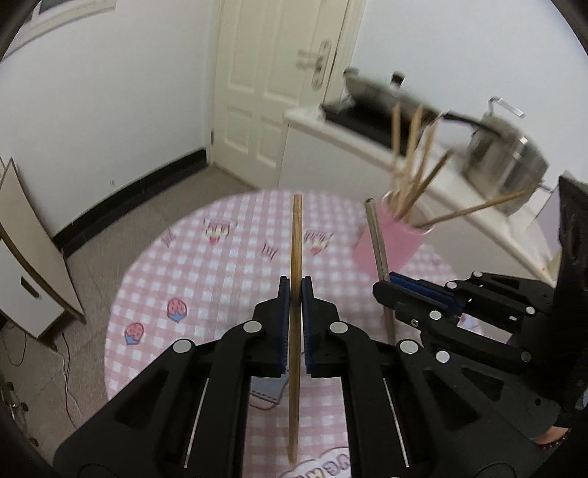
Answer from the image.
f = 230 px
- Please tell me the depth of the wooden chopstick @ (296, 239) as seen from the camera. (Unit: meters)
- 0.138 m
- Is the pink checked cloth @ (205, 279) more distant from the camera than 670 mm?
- no
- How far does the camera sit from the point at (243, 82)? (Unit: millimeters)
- 1124 mm
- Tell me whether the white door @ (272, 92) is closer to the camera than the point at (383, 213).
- no
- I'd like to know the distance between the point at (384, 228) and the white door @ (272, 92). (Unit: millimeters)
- 1109 mm
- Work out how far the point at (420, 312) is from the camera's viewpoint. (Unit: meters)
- 0.107 m
